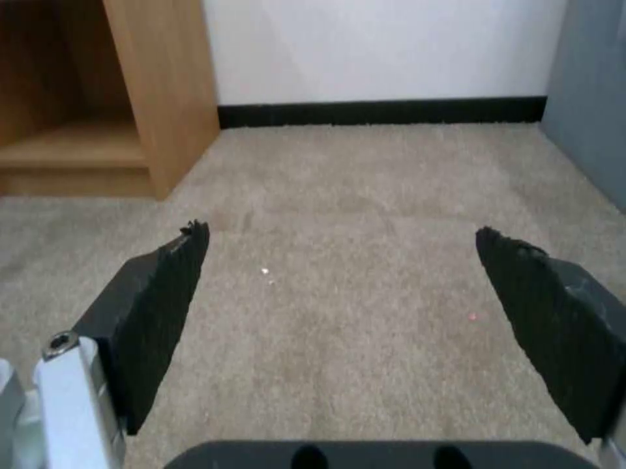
[INFO] line length pixel (x=471, y=372) to pixel (x=306, y=419) (millimetres): 179
[INFO] line length pixel (x=502, y=343) to pixel (x=530, y=326) (millimetres): 311
[INFO] line length pixel (x=132, y=346) to pixel (x=285, y=321) (millimetres): 334
[INFO] pixel (x=285, y=321) camera range (millimetres): 404
[INFO] pixel (x=415, y=127) camera depth (millimetres): 837
